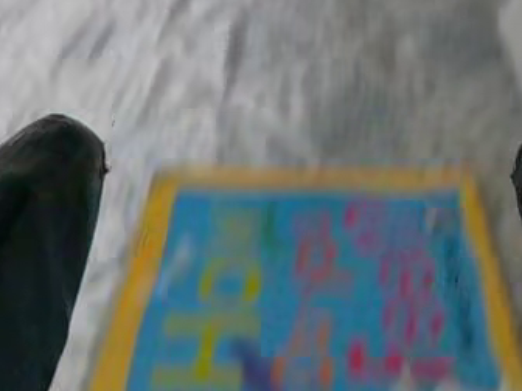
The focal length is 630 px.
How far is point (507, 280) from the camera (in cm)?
31.9
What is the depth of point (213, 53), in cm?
51.4
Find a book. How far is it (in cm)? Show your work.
Location: (311, 323)
Edges: (111, 317), (513, 329)
Apparent size = sqrt((513 - 111)^2 + (329 - 317)^2) = 402 px
Actual size ≈ 19.2 cm
Distance from the camera = focal length * actual size / apparent size = 630 * 19.2 / 402 = 30.1 cm
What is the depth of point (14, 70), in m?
0.53
